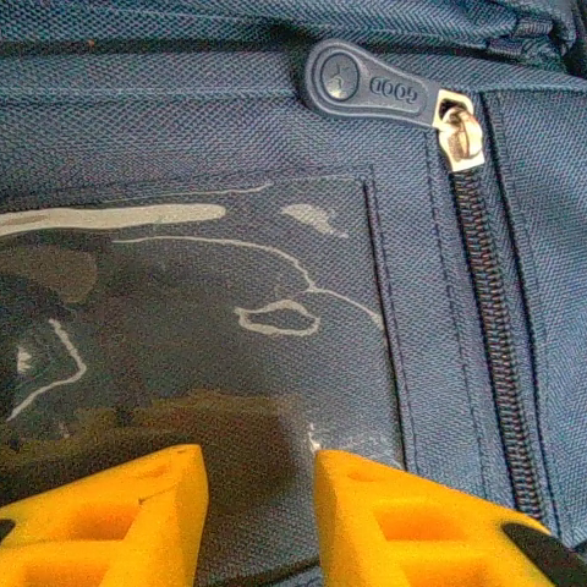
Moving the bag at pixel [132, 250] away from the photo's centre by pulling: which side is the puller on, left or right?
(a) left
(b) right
a
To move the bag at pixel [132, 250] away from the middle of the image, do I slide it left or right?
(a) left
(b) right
a
